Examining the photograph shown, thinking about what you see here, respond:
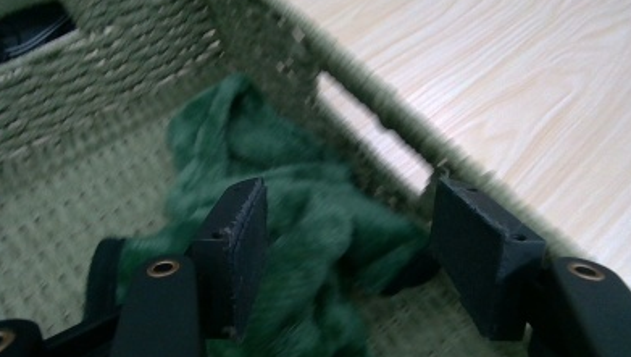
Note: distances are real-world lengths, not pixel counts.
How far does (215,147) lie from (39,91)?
14.0 cm

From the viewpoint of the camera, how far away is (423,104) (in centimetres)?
28.9

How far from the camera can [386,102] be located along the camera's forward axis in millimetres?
147

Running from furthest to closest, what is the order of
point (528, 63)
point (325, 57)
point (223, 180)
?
1. point (528, 63)
2. point (223, 180)
3. point (325, 57)

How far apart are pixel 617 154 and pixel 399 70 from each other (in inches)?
7.00

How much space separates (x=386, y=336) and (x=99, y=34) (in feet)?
0.923

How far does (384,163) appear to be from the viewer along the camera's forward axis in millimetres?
195

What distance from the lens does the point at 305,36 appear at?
179mm

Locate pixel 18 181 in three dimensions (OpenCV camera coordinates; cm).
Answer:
(-22.5, 0.3, 26.7)

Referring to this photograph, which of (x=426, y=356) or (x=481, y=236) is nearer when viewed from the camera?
(x=481, y=236)

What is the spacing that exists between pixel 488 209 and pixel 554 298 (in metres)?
0.023

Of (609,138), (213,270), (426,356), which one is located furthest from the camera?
(609,138)

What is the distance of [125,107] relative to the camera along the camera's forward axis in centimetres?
29.6

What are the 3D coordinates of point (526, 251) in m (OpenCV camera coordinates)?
(0.043, 0.015, 0.070)

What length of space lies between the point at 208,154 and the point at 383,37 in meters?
0.203

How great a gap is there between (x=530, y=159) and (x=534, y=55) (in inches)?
4.54

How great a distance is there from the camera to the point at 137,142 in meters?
0.279

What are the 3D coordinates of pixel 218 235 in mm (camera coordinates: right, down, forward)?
(-20, 12, 74)

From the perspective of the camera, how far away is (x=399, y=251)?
181mm

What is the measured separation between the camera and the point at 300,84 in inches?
8.47

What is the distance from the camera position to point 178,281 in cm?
6.5

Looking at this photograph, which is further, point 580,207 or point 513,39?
point 513,39

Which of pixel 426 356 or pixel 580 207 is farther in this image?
pixel 580 207
